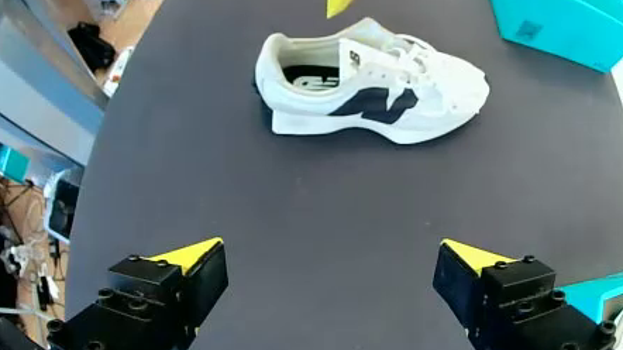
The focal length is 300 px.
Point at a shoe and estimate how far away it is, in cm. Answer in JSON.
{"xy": [371, 78], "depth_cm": 29.3}
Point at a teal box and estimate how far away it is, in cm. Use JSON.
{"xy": [543, 23], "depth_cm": 37.8}
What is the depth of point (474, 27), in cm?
45.1
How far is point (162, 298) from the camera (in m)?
0.06
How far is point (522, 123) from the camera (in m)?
0.38
